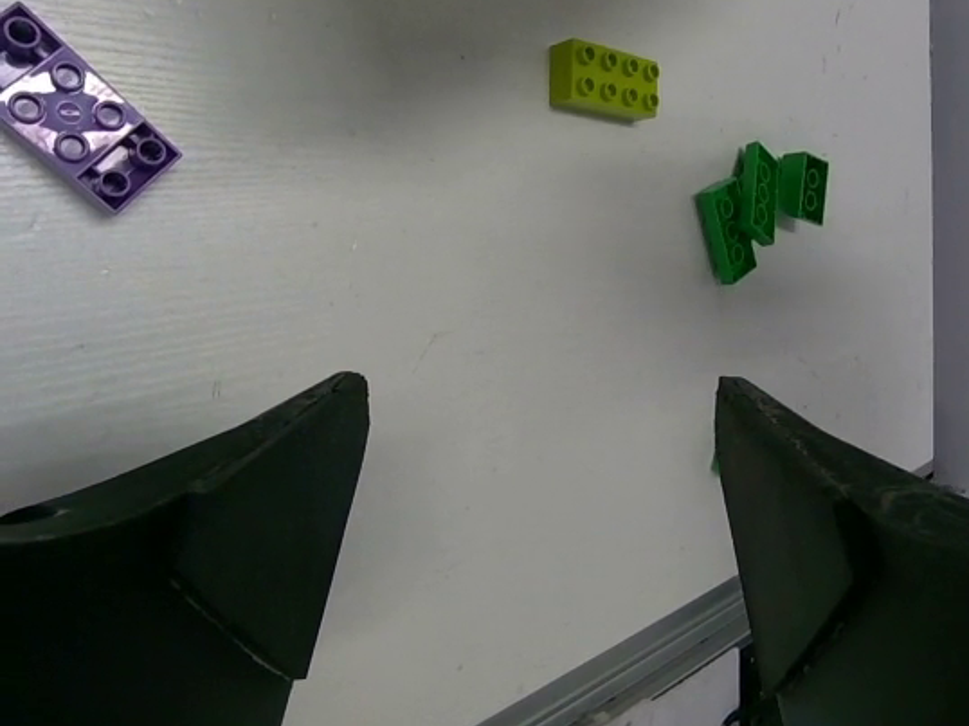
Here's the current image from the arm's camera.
**If the purple lego at [62, 110] and the larger yellow-green brick at [598, 80] were swept leftward together in the camera's view, which of the larger yellow-green brick at [598, 80] or the purple lego at [62, 110] would be at the back, liable to be bumped from behind?
1. the purple lego 2. the larger yellow-green brick**
2

**Which of the purple lego at [62, 110] or the larger yellow-green brick at [598, 80] would a ball rolled straight from the camera at constant speed take longer to hit, if aimed at each in turn?
1. the purple lego 2. the larger yellow-green brick**
2

**Which statement about distance from the camera is false: the purple lego at [62, 110] is nearer or the larger yellow-green brick at [598, 80] is nearer?
1. the larger yellow-green brick is nearer 2. the purple lego is nearer**
1

**After rotating the image 360 degrees, is the purple lego at [62, 110] on the left or right of the larger yellow-green brick at [598, 80]?
1. left 2. right**
1

